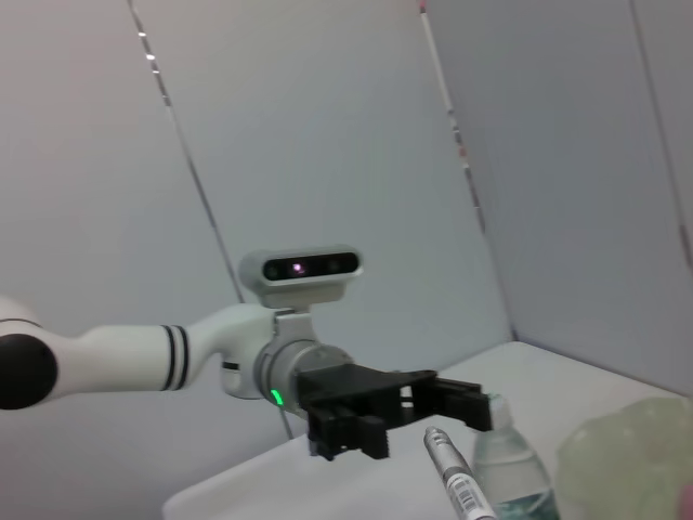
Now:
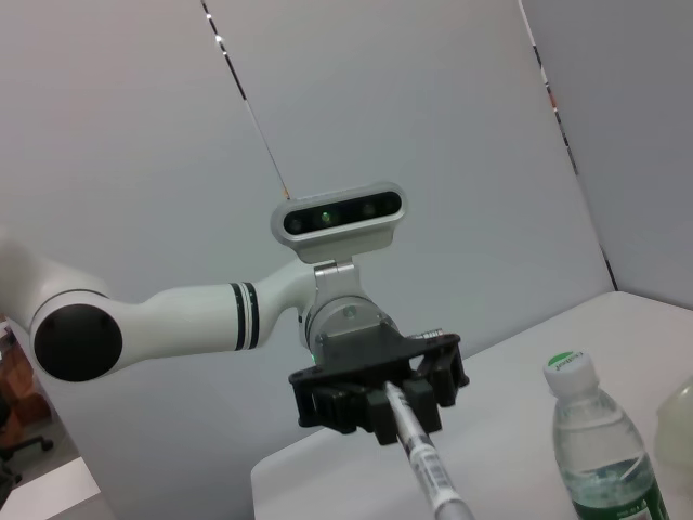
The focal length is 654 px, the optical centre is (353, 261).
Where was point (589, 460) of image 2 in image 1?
[504, 493]
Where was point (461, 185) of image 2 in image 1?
[383, 236]
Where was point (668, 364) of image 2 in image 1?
[564, 410]
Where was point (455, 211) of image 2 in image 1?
[376, 260]
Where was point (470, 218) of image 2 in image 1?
[390, 267]
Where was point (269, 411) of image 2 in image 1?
[183, 450]
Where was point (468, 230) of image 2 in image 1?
[387, 278]
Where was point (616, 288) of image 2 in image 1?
[516, 339]
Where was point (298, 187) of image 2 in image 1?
[228, 229]
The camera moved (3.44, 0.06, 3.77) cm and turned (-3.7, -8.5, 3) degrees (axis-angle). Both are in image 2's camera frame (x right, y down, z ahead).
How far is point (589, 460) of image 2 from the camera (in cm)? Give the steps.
Match in image 1: (504, 493)
Lens distortion: small
With the camera's turn undone = (504, 493) rotated by (3.7, 8.5, -3) degrees = (618, 445)
Disparity in x = 618 - 589 = 29 px
Pixels from centre = 618 - 353 = 265 px
Depth = (focal length × move right - pixels from centre × move ahead) / disparity = (654 × 3.44 - 265 × 3.77) / 29 = (2249.76 - 999.05) / 29 = 1250.71 / 29 = 43.1 cm
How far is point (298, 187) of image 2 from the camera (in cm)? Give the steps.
Match in image 1: (228, 229)
Lens distortion: small
With the camera's turn undone = (228, 229) rotated by (3.7, 8.5, -3) degrees = (324, 191)
Disparity in x = 324 - 298 = 26 px
Pixels from centre = 324 - 353 = -29 px
Depth = (focal length × move right - pixels from centre × move ahead) / disparity = (654 × 3.44 - (-29) × 3.77) / 26 = (2249.76 - (-109.33)) / 26 = 2359.09 / 26 = 90.7 cm
